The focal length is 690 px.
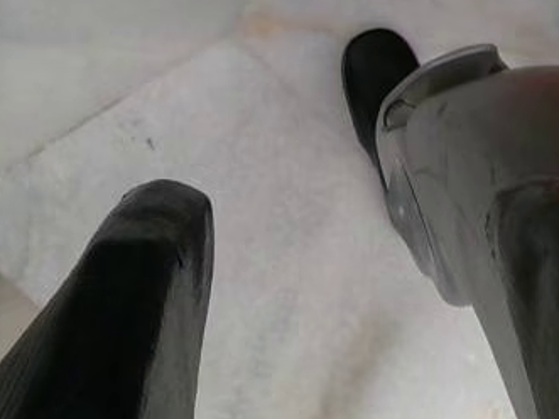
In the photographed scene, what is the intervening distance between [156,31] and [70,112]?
0.355ft

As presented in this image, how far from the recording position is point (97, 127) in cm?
62.6

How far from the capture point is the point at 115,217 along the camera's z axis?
0.084 m

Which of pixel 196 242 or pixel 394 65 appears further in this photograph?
pixel 394 65

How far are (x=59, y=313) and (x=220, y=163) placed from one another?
564mm

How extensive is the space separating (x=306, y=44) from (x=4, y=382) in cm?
56.2

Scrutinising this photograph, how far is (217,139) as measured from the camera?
0.624 metres

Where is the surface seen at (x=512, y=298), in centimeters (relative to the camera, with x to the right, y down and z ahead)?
(3.3, 1.2, 9.6)

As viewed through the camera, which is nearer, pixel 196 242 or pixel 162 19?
pixel 196 242

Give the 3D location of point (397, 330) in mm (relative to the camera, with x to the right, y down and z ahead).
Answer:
(111, 112, 647)

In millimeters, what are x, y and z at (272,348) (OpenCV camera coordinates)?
(-6, 131, 661)

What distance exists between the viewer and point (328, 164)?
2.042 feet

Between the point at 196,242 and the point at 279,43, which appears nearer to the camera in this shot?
the point at 196,242

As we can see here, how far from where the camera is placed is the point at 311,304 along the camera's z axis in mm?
649

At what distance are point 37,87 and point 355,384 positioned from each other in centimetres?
40.3

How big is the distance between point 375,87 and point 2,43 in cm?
33.5

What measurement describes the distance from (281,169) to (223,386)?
217 mm

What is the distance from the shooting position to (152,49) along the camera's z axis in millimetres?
609

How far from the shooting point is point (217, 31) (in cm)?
60.2

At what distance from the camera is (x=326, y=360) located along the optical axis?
65.9 cm

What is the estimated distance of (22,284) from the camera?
664 mm
